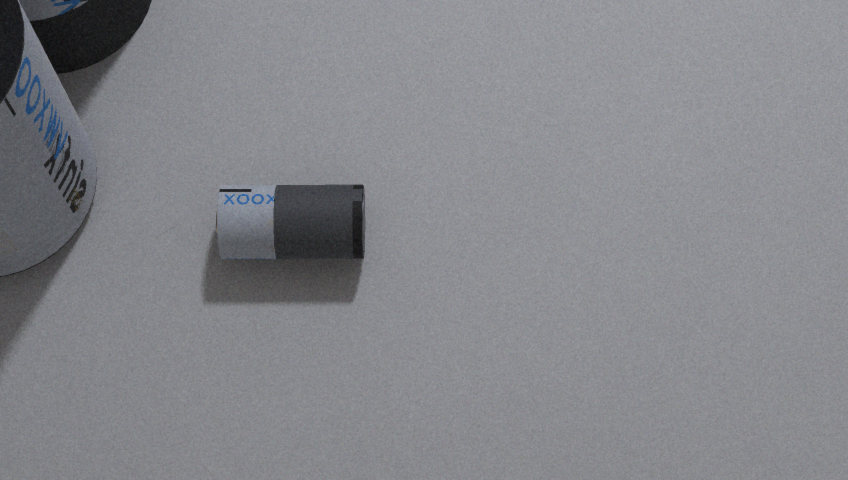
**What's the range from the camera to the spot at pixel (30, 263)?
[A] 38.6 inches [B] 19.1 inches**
B

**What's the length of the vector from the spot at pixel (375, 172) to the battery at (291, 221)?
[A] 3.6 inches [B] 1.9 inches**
B

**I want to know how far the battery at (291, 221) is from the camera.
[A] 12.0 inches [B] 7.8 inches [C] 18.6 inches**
C

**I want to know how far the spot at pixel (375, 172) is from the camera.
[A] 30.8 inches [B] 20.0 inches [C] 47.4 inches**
B

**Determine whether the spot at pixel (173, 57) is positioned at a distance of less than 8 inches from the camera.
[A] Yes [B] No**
B

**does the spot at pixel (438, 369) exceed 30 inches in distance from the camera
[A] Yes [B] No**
B

